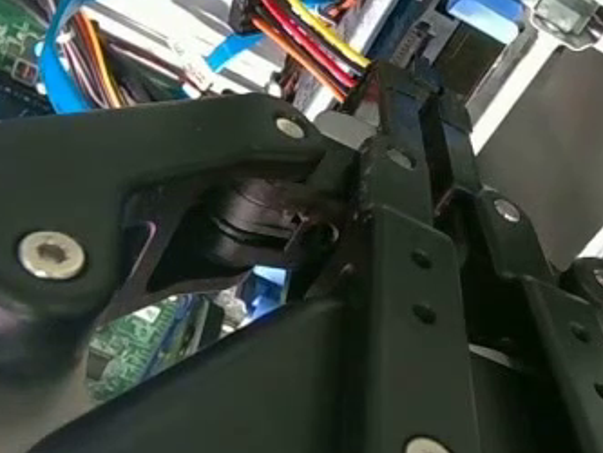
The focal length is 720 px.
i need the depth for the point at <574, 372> Approximately 8.7 cm.
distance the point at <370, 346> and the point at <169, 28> Approximately 28.4 cm.
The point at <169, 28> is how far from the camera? Approximately 33.2 cm.
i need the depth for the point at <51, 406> Approximately 7.5 cm.
